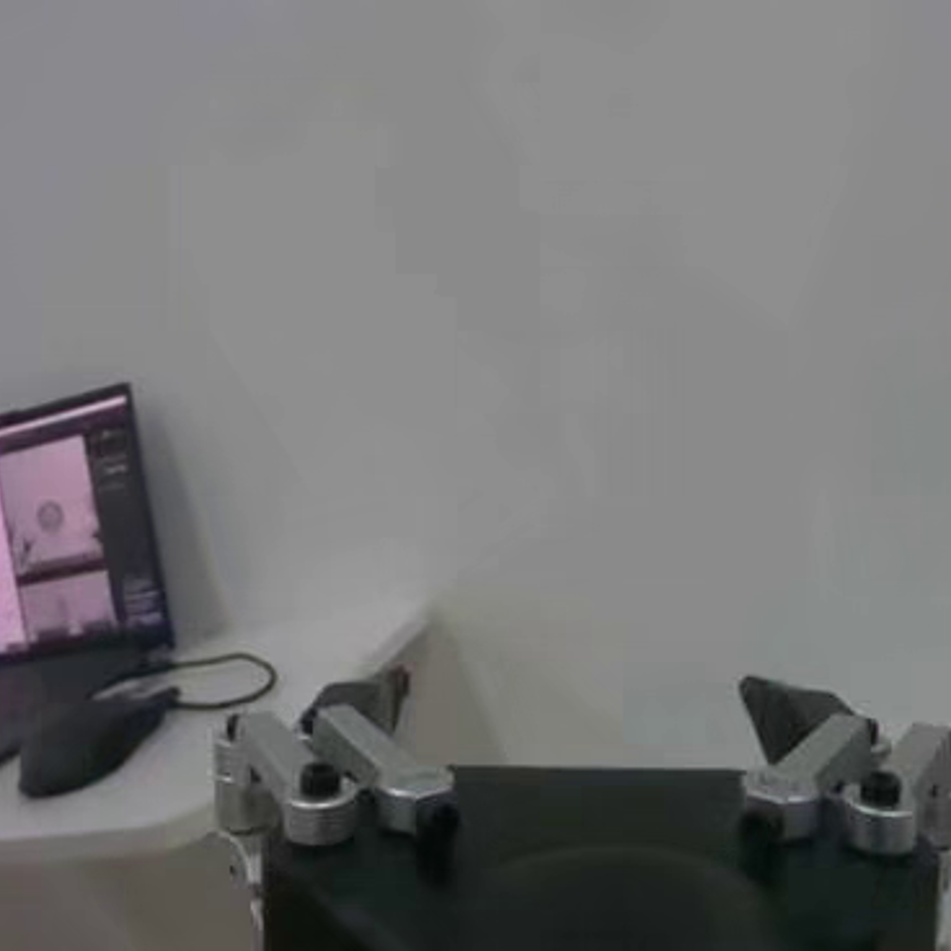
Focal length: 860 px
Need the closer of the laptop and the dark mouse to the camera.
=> the dark mouse
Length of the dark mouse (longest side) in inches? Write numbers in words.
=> five inches
